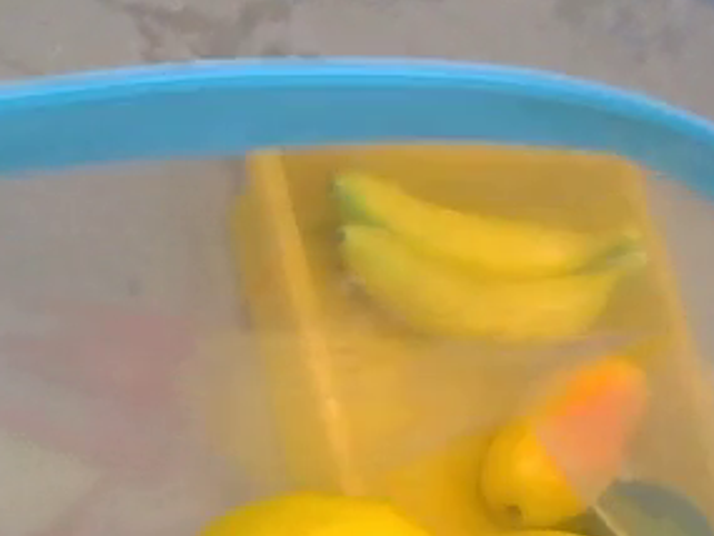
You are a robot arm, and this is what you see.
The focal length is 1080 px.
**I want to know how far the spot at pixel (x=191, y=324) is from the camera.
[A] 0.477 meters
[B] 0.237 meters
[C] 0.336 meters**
A

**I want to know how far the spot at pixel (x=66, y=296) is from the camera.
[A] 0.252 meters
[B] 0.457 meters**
B

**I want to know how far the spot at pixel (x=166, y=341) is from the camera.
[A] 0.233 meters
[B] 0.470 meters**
B

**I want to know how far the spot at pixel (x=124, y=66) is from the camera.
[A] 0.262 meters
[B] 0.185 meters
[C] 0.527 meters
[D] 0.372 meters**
C

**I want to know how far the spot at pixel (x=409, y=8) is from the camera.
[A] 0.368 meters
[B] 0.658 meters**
B

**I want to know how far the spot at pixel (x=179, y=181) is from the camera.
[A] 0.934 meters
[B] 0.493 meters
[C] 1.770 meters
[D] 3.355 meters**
B

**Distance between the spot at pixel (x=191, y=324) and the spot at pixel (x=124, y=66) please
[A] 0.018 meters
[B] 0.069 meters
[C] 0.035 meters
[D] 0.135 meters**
D

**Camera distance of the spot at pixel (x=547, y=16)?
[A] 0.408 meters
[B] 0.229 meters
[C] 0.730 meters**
C

